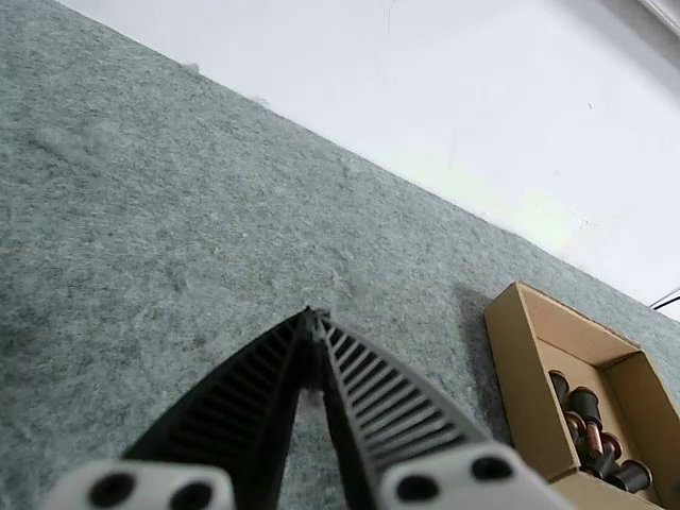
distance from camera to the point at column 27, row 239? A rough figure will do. 9 inches
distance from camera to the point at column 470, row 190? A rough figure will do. 20 inches
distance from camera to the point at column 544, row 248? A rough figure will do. 23 inches
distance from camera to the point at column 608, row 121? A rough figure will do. 18 inches
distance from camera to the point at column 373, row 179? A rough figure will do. 18 inches
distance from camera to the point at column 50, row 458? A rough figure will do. 7 inches
